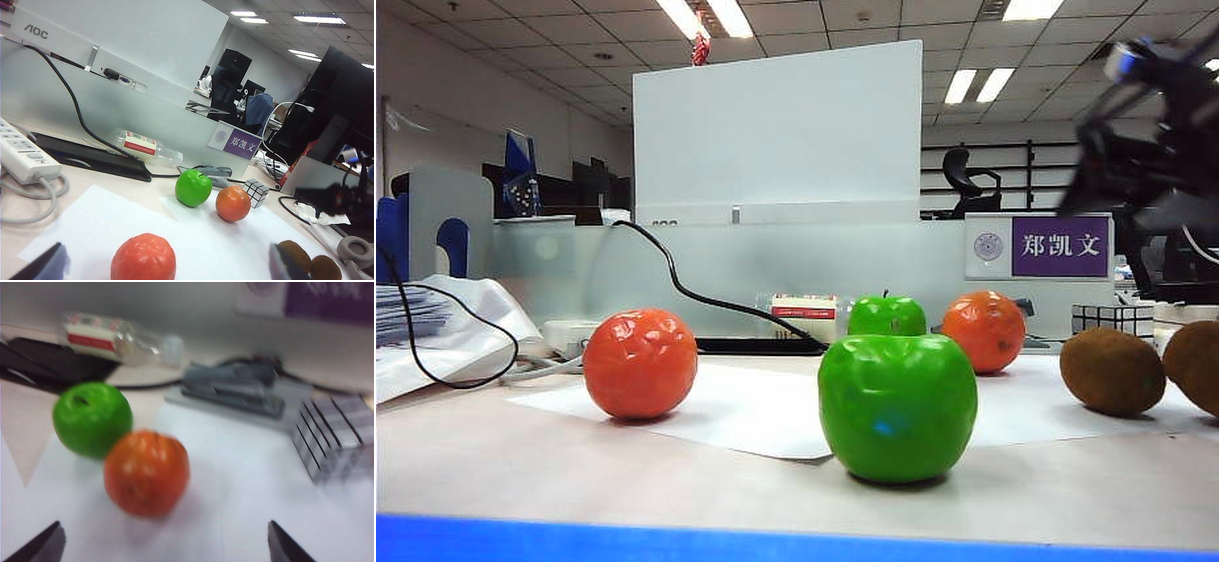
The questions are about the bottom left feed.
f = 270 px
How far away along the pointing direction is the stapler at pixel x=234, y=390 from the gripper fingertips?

25.0 centimeters.

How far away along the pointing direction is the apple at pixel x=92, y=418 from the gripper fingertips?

16.3 centimeters.

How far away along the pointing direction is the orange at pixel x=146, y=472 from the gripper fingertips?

9.5 centimeters.

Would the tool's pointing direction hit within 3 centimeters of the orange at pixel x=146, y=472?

No.

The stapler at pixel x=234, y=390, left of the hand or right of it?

Right.

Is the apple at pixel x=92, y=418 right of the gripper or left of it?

Left.

